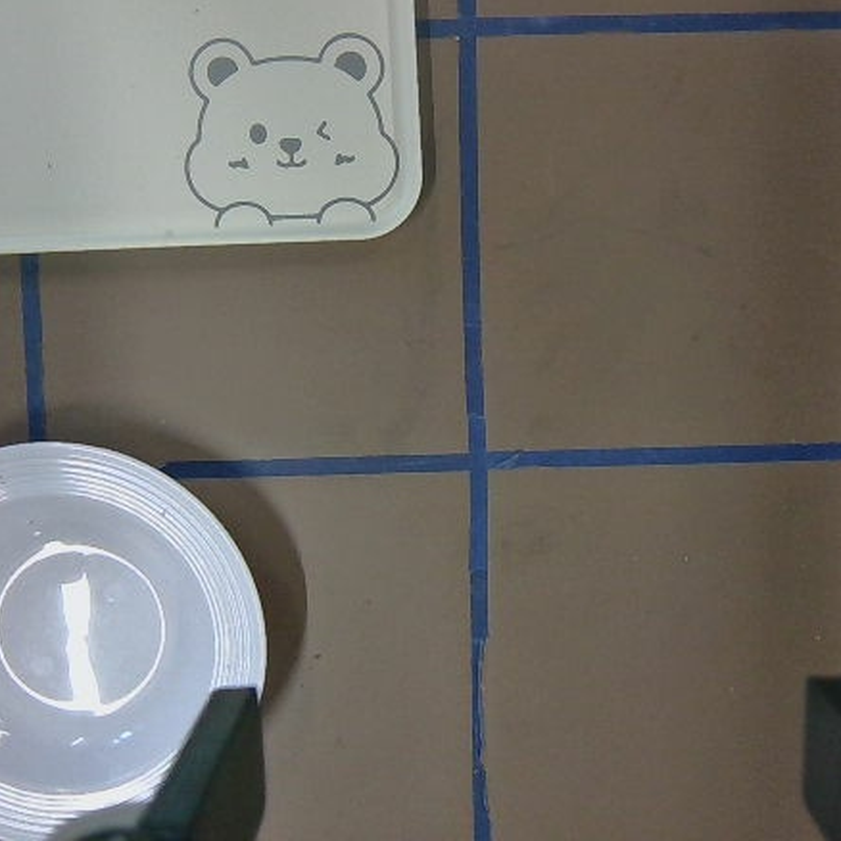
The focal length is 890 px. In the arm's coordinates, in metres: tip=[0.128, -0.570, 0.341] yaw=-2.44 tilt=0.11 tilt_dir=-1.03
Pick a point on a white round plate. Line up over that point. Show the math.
White round plate: pixel (54, 605)
Where the gripper would land: (475, 480)
Offset right in the image: about -0.239 m
Offset up in the image: about -0.065 m
Image right, in the arm's axes = (cos(yaw), sin(yaw)) = (cos(-2.44), sin(-2.44)) = (-0.764, -0.645)
Image up, in the arm's axes = (-sin(yaw), cos(yaw)) = (0.645, -0.764)
Move = offset right * image right + offset up * image up = -0.239 * (-0.764, -0.645) + (-0.065) * (0.645, -0.764) = (0.141, 0.204) m
New position = tip + move = (0.128, -0.570) + (0.141, 0.204) = (0.269, -0.366) m
Distance to move = sqrt(0.141^2 + 0.204^2) = 0.248 m
Lined up already (within 0.02 m)? 0.248 >= 0.02, so no
